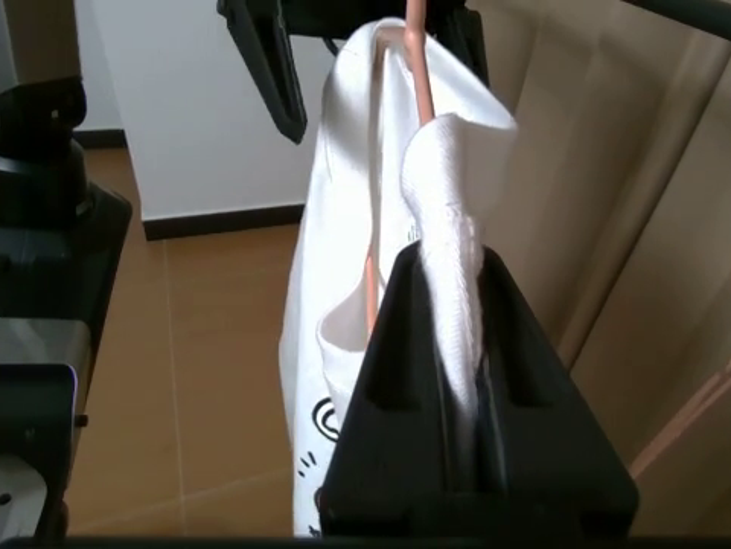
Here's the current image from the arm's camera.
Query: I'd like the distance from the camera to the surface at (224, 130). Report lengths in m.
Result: 1.81 m
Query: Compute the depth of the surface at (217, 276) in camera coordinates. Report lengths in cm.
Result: 180 cm
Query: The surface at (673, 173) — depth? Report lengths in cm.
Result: 70 cm
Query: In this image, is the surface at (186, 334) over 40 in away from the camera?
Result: yep
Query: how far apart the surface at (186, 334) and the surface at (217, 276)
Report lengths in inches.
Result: 11 in
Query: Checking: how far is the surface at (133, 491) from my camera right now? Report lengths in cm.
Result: 121 cm
